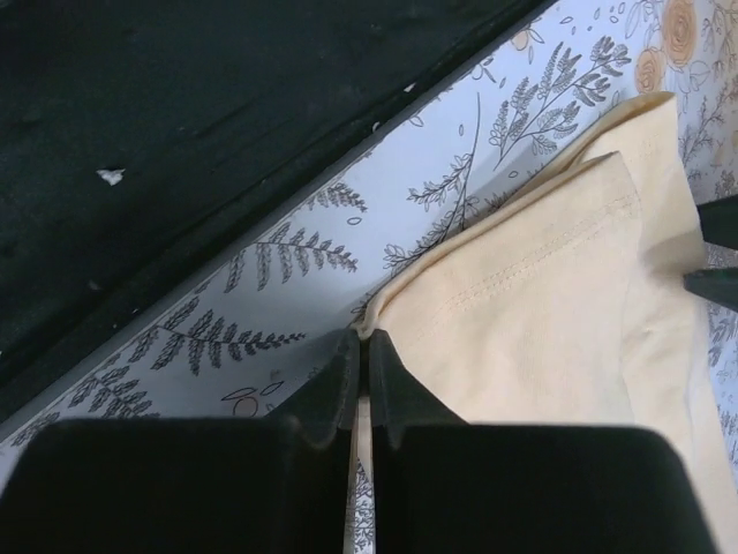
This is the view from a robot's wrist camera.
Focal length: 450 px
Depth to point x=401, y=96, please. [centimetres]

15.6 centimetres

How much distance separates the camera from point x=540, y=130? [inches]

7.7 inches

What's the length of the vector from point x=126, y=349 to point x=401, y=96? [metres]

0.117 metres

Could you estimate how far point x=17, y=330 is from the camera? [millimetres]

105 millimetres

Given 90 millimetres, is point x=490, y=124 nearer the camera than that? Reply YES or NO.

NO

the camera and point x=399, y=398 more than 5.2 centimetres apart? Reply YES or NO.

YES

